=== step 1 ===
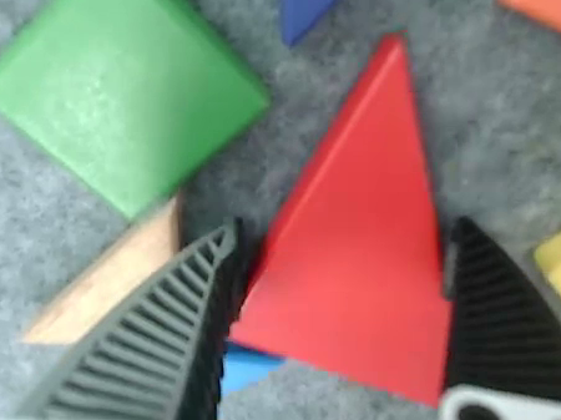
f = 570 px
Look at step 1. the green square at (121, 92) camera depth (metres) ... 0.093
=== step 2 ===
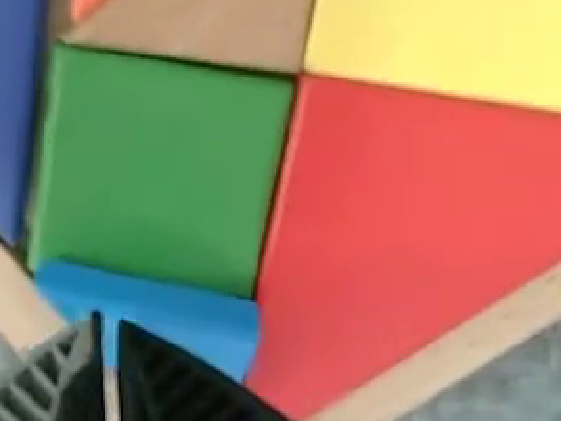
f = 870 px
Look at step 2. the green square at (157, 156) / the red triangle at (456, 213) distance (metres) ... 0.047
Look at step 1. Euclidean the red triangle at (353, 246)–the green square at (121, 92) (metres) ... 0.051
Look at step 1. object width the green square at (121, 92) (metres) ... 0.034
